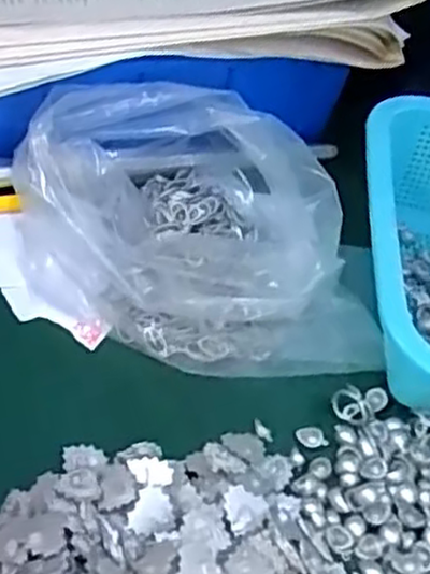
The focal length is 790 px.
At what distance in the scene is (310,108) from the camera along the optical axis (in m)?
0.481

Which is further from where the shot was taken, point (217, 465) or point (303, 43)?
point (303, 43)

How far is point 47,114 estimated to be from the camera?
39.1cm

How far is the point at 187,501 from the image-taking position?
1.137ft

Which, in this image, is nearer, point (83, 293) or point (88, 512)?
point (88, 512)

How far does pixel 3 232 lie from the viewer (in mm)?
422

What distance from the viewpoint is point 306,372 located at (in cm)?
41.9

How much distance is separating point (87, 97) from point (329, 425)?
0.666ft

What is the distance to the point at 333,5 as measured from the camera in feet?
1.323

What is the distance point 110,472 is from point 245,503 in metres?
0.060

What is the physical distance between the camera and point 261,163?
1.417ft

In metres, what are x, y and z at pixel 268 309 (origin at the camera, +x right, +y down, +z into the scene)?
(0.026, 0.010, 0.403)

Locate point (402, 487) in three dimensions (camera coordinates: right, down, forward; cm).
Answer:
(8.3, 8.9, 37.9)

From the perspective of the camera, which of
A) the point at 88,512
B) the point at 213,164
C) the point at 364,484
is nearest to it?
the point at 88,512

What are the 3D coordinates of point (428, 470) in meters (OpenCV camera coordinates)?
(0.097, 0.083, 0.388)

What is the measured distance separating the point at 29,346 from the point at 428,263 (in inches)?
9.05

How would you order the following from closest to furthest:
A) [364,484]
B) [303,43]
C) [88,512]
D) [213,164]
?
[88,512] < [364,484] < [303,43] < [213,164]

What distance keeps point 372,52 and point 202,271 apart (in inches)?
6.05

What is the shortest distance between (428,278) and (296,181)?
9.5cm

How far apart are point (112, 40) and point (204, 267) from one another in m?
0.123

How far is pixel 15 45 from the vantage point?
371 mm

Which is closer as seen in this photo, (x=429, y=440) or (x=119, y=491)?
(x=119, y=491)

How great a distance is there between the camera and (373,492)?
1.237 feet
